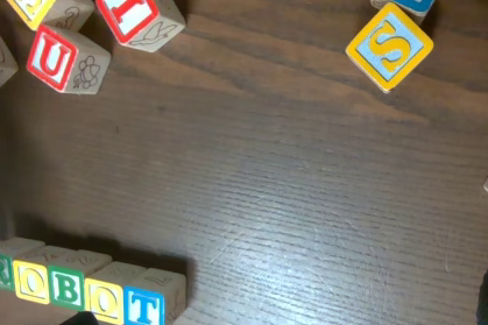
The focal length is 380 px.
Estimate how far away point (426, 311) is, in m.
0.228
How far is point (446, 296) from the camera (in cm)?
22.3
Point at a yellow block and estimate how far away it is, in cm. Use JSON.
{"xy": [32, 275], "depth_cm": 26.1}
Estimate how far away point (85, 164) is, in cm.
26.5
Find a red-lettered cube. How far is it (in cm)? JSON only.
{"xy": [68, 61], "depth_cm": 21.6}
